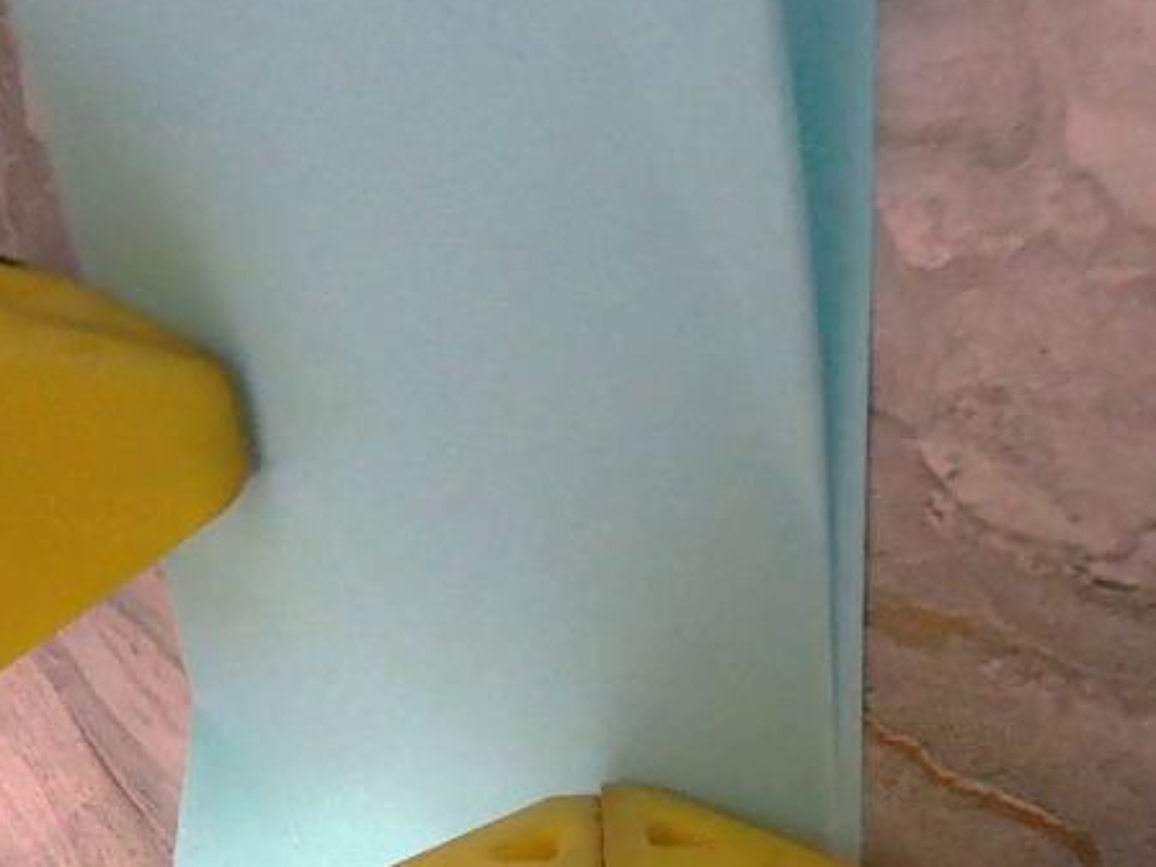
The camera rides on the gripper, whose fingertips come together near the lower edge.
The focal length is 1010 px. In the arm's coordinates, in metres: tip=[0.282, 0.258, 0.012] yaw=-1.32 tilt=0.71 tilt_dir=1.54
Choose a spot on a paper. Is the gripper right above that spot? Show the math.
Paper: pixel (427, 122)
Where the gripper would land: (614, 832)
Offset right in the image ≈ -0.018 m
Offset up in the image ≈ 0.064 m
Image right, in the arm's axes = (cos(yaw), sin(yaw)) = (cos(-1.32), sin(-1.32)) = (0.248, -0.969)
Image up, in the arm's axes = (-sin(yaw), cos(yaw)) = (0.969, 0.248)
Move = offset right × image right + offset up × image up = -0.018 × (0.248, -0.969) + 0.064 × (0.969, 0.248) = (0.058, 0.033) m
Goal = tip + move = (0.282, 0.258) + (0.058, 0.033) = (0.340, 0.291) m
Length of the move = √(0.058² + 0.033²) = 0.067 m
Lined up (within 0.02 m)? 0.067 ≥ 0.02, so no
